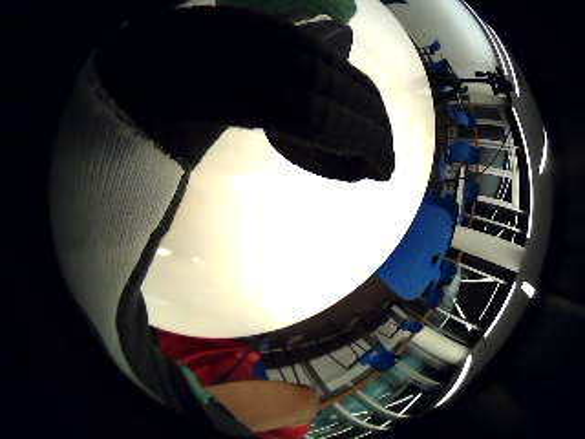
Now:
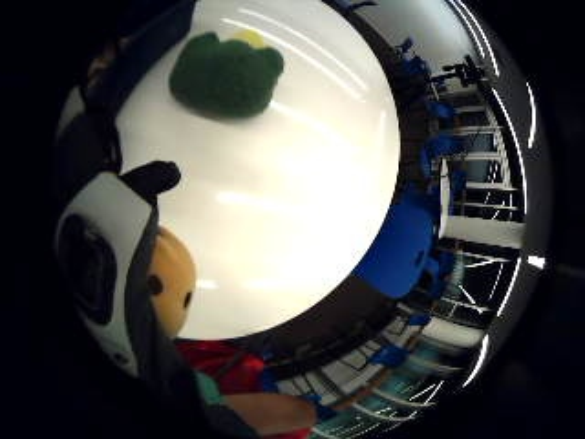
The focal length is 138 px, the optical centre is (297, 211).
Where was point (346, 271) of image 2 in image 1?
[380, 263]
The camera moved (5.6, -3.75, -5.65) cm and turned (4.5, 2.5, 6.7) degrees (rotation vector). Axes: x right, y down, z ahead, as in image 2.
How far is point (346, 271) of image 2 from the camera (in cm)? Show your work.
In image 1: (380, 263)
Lens distortion: too large to triangulate
Depth by eye ~ 30.3 cm
